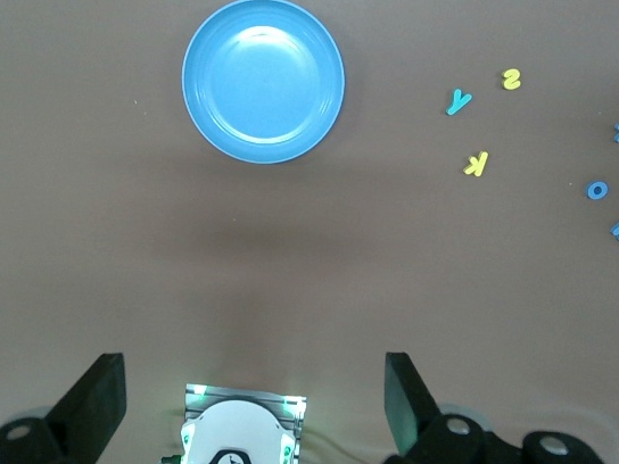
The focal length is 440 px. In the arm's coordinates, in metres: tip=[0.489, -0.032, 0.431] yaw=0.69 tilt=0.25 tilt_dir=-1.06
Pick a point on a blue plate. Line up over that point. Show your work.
Blue plate: pixel (262, 66)
Going straight down, the gripper lands at: (290, 134)
Error right in the image: about -0.033 m
Error up in the image: about 0.084 m
Image right, in the arm's axes = (cos(yaw), sin(yaw)) = (cos(0.69), sin(0.69)) = (0.771, 0.637)
Image up, in the arm's axes = (-sin(yaw), cos(yaw)) = (-0.637, 0.771)
Move = error right * image right + error up * image up = -0.033 * (0.771, 0.637) + 0.084 * (-0.637, 0.771) = (-0.079, 0.044) m
Target = tip + move = (0.489, -0.032) + (-0.079, 0.044) = (0.410, 0.012) m
Distance to move = sqrt((-0.079)^2 + 0.044^2) = 0.090 m
Lined up before moving (within 0.02 m)? 0.090 >= 0.02, so no
